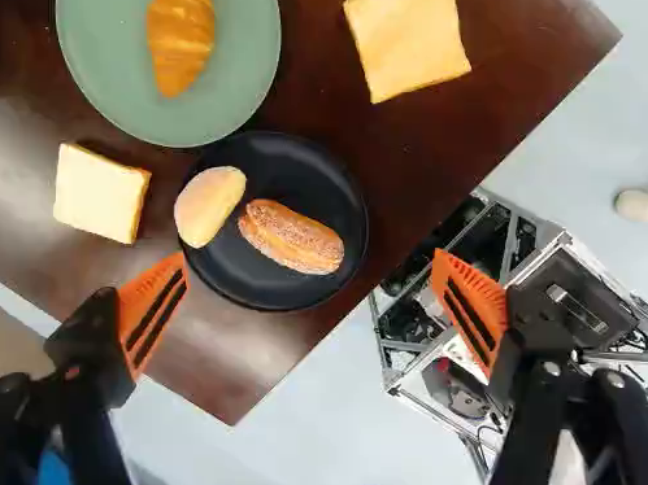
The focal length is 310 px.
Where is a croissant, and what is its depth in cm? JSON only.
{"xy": [181, 11], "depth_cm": 32.0}
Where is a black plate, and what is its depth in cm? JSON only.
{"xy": [287, 169], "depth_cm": 39.6}
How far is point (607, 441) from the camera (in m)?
0.09
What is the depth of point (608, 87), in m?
1.03
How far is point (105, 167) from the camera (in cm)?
39.7
